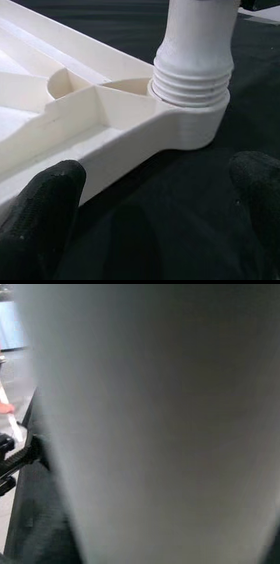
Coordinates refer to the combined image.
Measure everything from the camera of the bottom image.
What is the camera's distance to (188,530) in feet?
0.18

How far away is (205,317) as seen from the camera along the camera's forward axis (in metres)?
0.04

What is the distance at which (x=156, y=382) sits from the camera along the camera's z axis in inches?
1.67

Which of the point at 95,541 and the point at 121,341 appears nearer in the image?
the point at 121,341

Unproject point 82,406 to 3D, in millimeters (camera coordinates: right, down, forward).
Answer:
(-12, -3, 48)

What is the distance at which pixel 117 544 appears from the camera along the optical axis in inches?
2.46

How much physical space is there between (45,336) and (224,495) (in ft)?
0.16

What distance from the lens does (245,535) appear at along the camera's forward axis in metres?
0.06

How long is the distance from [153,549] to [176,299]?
5.7 cm

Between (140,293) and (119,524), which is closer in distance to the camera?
(140,293)

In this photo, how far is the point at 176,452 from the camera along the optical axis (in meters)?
0.05

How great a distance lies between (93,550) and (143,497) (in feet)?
0.08

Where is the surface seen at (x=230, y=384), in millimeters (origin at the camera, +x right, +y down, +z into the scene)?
(16, -7, 41)

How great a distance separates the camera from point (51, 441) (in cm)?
5.7

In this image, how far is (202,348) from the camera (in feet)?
0.13

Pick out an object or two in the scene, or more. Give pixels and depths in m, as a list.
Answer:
- leg [174, 424]: 0.045 m

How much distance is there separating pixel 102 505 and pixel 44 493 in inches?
5.52
